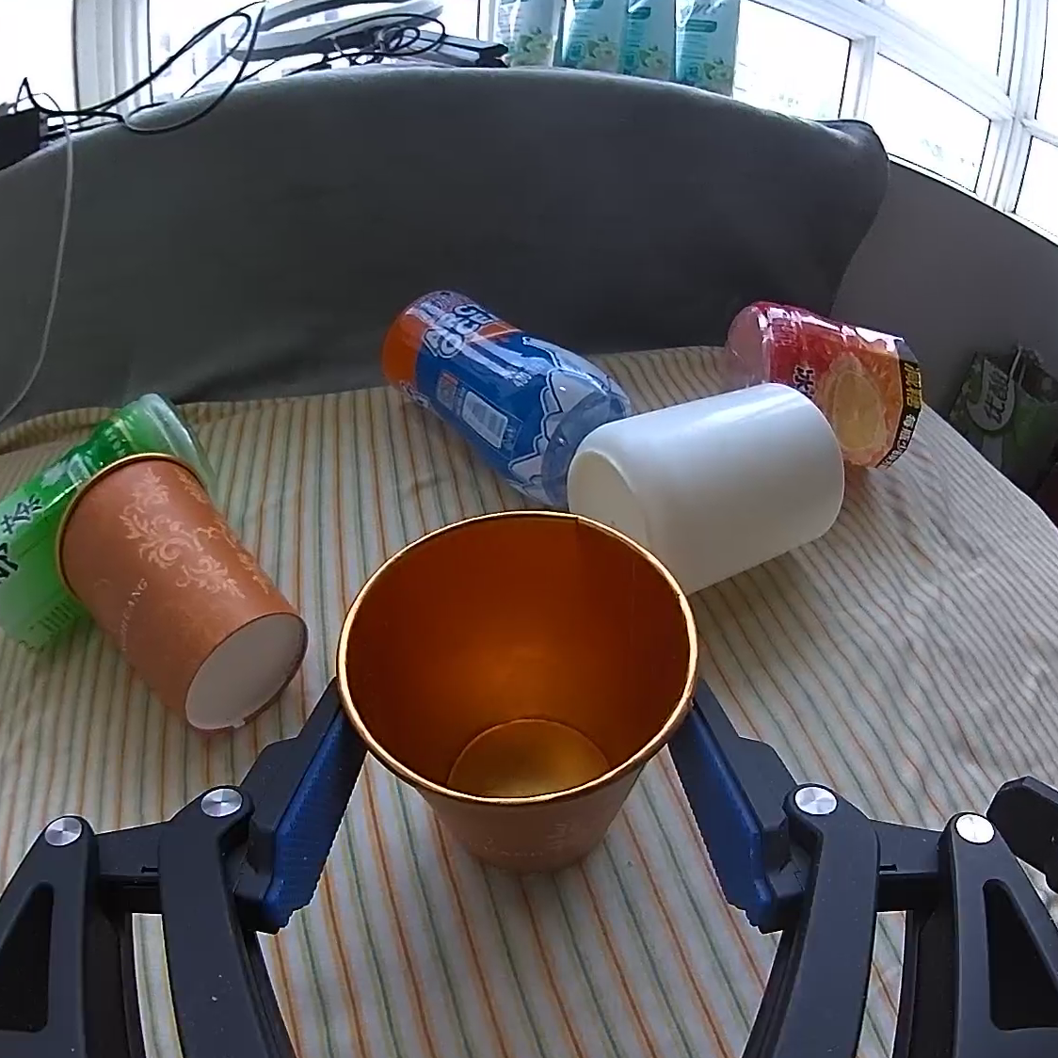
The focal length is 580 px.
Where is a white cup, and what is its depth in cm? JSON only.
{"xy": [726, 483], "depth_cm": 19.2}
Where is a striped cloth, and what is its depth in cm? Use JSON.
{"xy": [904, 657], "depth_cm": 20.7}
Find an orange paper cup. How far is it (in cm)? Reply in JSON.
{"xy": [155, 563], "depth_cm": 15.5}
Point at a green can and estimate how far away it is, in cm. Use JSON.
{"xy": [36, 593], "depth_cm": 17.0}
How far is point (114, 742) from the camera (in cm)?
16.7
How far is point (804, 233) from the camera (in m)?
0.397
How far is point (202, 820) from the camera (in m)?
0.069
